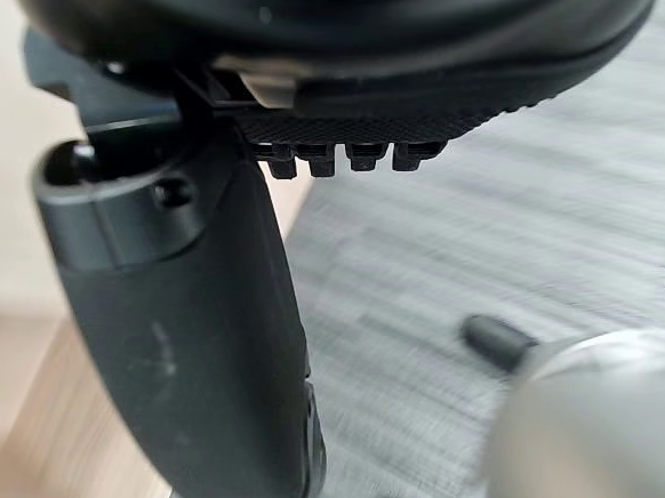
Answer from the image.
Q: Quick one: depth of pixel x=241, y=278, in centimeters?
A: The depth is 6.8 centimeters.
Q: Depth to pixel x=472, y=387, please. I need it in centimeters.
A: Maybe 53.6 centimeters.
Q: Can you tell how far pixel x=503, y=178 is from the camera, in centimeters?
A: Close to 59.0 centimeters.
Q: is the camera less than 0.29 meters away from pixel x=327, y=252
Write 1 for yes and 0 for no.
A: 0
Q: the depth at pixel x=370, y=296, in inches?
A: Maybe 24.6 inches.
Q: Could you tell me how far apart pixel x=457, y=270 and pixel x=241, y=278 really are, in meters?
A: Roughly 0.566 meters in a straight line.
